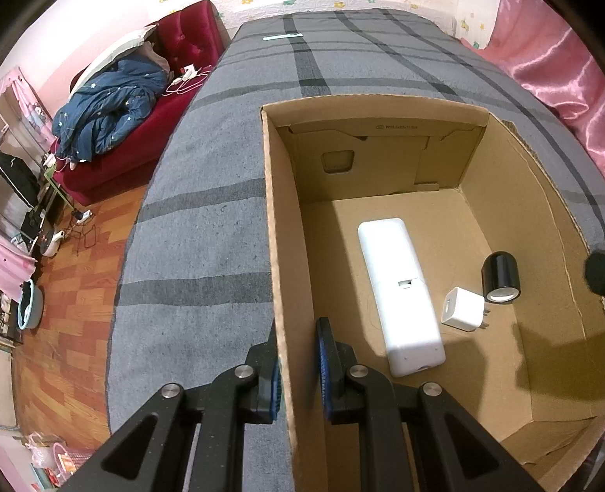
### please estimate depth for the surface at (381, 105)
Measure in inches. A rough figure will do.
About 6 in.

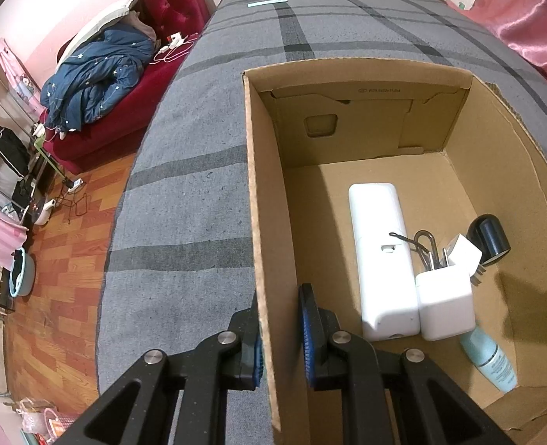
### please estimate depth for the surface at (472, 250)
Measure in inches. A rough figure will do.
About 6 in.

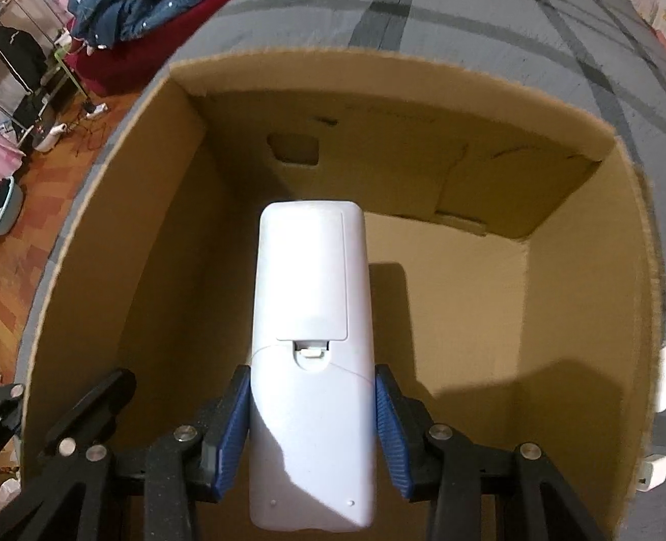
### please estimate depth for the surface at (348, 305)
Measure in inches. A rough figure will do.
About 4 in.

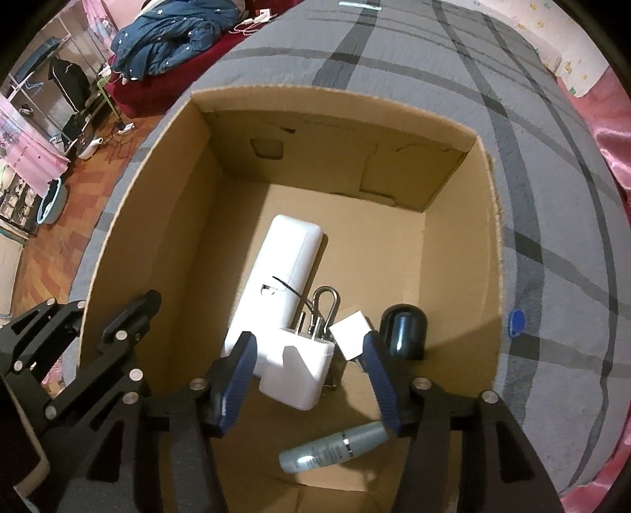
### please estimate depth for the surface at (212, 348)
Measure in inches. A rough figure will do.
About 8 in.

